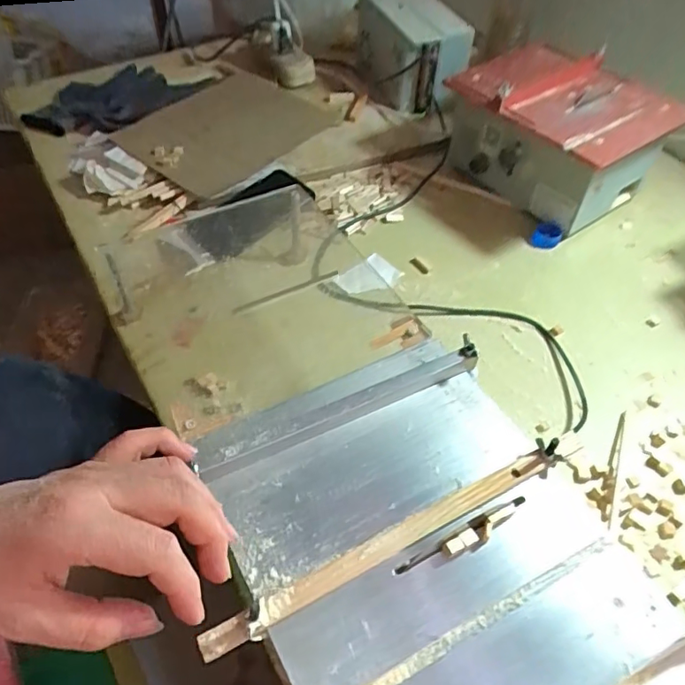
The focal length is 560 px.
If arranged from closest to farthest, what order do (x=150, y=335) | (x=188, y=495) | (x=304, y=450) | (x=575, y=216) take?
(x=188, y=495) < (x=304, y=450) < (x=150, y=335) < (x=575, y=216)

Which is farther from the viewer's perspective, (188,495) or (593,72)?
(593,72)

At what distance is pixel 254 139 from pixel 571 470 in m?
0.541

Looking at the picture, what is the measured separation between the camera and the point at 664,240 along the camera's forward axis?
699 millimetres

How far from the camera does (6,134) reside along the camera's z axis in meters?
1.032

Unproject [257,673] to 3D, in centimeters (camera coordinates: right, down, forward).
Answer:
(-9.6, 37.3, 60.6)

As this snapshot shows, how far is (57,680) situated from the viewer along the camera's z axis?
0.568 meters

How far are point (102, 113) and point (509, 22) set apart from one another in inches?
23.32

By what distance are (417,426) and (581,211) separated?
39.4cm

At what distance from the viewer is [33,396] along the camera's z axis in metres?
0.435

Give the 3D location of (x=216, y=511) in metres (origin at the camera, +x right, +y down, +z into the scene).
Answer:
(-0.069, 0.093, 0.299)

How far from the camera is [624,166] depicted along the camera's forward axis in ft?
2.116

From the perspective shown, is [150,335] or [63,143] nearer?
[150,335]

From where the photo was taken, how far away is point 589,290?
2.074 feet

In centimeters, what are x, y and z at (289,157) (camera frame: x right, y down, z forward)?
(-6.4, -22.4, 68.4)

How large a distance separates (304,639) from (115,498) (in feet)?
0.474

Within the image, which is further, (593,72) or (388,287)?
(593,72)

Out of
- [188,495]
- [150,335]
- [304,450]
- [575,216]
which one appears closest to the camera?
[188,495]

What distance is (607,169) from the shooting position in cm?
63.1

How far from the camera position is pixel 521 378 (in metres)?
0.559

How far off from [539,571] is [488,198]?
0.479 meters

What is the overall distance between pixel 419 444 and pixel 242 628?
17.2cm

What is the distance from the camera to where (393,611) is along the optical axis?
334mm
